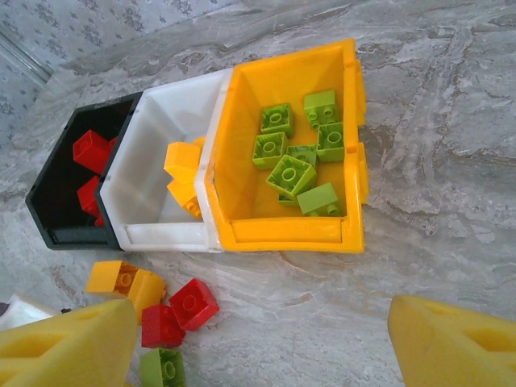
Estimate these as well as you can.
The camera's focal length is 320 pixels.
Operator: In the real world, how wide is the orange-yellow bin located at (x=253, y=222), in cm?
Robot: 12.3
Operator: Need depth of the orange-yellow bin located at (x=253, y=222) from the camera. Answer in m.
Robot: 0.260
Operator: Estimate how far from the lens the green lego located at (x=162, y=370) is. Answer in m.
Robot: 0.246
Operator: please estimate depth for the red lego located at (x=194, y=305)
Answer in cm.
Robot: 26.9
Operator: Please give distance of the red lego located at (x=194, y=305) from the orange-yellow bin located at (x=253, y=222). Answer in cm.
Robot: 8.9
